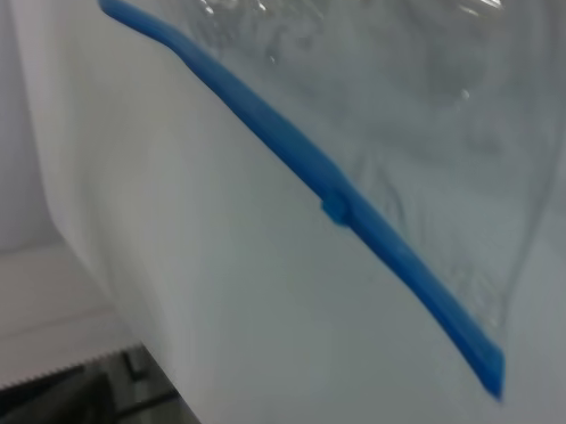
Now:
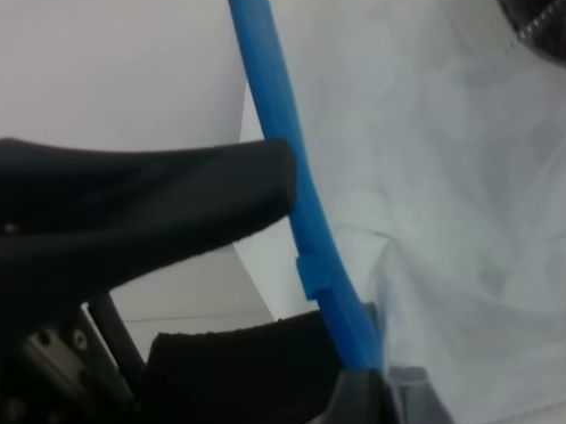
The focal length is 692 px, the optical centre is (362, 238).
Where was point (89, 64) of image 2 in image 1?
out of view
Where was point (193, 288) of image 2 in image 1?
[60, 289]
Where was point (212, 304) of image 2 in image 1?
[86, 301]
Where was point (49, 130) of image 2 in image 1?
out of view
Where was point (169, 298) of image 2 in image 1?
[36, 304]
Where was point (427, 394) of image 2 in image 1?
on the gripper
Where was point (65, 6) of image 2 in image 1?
out of view
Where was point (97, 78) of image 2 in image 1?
out of view
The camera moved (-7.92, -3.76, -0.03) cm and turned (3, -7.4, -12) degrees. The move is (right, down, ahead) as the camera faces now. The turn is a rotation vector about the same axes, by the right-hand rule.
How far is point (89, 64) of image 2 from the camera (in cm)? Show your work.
Match in image 1: out of view, so can't triangulate
Estimated depth ≈ 68.7 cm
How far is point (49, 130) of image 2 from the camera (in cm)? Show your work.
Match in image 1: out of view, so can't triangulate
Estimated depth ≈ 73.3 cm
